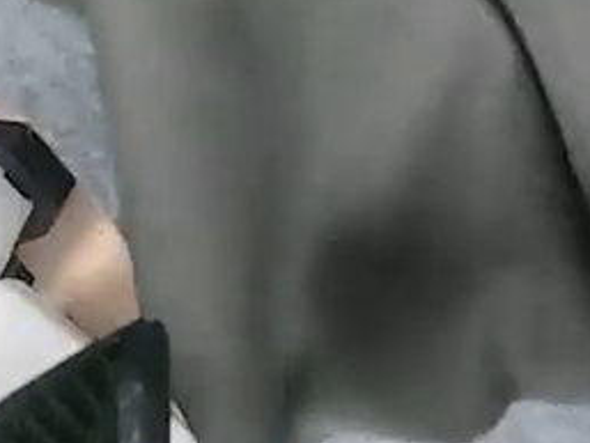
depth reading for the point at [115, 370] (mm): 119
3D distance between the point at [21, 161] and the point at [510, 354] (mm): 83
the point at [35, 405] → the point at [462, 382] length (mm): 79
d(the point at [207, 276], the point at [115, 370]) (mm): 34
range to the point at [21, 161] (mm): 165
the point at [35, 405] vs the point at [499, 308] nearer: point at [35, 405]
range to the point at [462, 382] (mm): 168
